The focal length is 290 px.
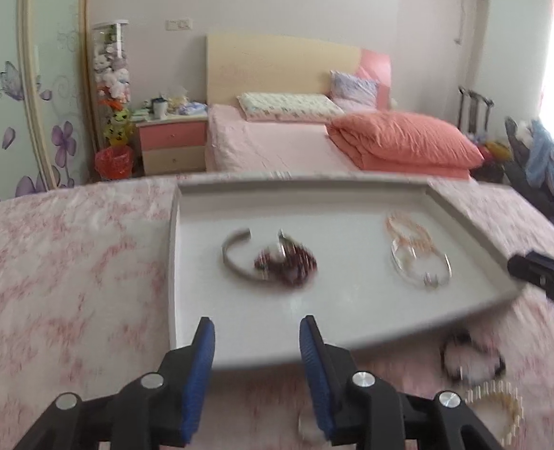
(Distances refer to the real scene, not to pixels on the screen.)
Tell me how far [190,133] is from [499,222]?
1.763 metres

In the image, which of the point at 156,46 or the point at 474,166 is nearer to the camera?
the point at 474,166

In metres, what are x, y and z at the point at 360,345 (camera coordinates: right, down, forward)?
(0.049, 0.068, 0.153)

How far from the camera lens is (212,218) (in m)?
0.297

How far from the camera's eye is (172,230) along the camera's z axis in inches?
9.18

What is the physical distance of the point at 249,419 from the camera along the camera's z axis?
0.140m

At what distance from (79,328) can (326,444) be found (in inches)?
7.40

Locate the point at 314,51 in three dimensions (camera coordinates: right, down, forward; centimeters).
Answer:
(29.5, -131.6, 193.0)

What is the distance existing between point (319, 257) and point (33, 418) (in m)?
0.264

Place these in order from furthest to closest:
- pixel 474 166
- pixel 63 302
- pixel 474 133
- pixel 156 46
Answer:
pixel 474 133 → pixel 156 46 → pixel 474 166 → pixel 63 302

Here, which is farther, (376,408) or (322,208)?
(322,208)

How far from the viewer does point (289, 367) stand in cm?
14.7

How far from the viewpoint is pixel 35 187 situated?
1051mm

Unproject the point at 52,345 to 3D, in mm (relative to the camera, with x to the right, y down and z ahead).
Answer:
(-163, 84, 153)

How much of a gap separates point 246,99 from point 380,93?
46.07 inches

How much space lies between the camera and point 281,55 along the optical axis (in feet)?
6.212

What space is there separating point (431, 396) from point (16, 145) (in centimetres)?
150.1

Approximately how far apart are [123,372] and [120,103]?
2.012 meters

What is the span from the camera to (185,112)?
5.810ft

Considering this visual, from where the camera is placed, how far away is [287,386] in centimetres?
16.1

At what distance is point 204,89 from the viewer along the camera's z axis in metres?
1.962

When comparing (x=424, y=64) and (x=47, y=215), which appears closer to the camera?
(x=47, y=215)

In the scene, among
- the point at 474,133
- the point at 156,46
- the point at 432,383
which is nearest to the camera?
the point at 432,383
